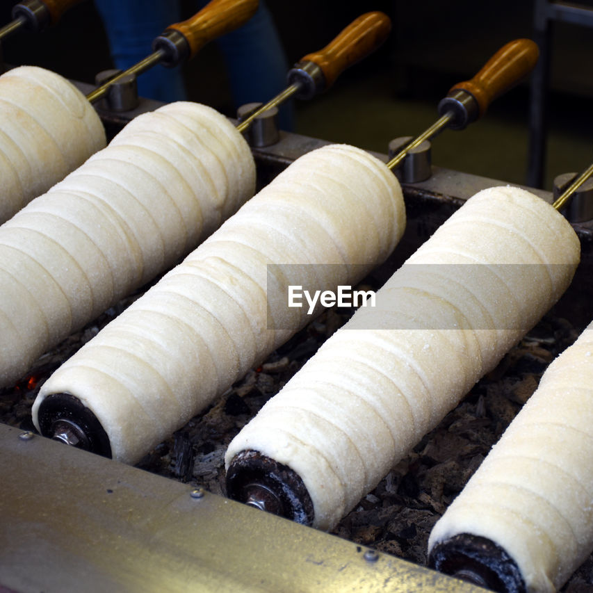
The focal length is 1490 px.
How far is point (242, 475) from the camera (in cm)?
78.2
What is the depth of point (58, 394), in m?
0.810
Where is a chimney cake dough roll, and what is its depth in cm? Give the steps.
Pixel: (233, 297)
Endpoints: (38, 425), (385, 168)
Size in pixels = sqrt((385 - 38)**2 + (425 - 168)**2) = 432 px
Physical size ~ 25.0 cm
Distance = focal length * physical size / size in pixels = 1490 * 25.0 / 432 = 86.2 cm
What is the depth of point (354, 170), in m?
0.930
